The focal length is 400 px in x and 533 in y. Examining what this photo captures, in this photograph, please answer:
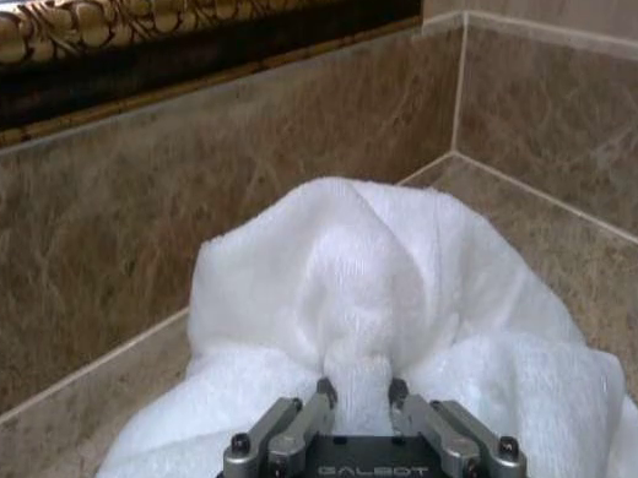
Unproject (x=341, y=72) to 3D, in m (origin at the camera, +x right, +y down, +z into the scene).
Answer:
(0.019, -0.099, 0.322)

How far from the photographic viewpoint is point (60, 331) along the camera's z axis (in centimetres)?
25.2

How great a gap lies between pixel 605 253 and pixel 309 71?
10.52 inches

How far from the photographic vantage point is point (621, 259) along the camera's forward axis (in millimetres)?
313

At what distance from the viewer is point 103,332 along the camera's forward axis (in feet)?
0.881

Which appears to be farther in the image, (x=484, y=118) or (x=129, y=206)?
(x=484, y=118)

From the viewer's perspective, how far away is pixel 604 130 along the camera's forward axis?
1.062ft

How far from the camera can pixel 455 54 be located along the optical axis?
403 mm

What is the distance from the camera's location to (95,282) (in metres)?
0.256

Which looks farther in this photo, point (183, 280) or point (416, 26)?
point (416, 26)

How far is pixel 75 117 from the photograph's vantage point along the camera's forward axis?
0.771ft

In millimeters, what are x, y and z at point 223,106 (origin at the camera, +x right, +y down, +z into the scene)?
(-62, -66, 271)

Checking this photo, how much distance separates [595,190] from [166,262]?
35.5 centimetres

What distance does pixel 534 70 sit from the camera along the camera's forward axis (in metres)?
0.358

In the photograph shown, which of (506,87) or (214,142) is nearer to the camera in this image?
(214,142)

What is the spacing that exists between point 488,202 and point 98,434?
0.350 meters

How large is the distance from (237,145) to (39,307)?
5.49 inches
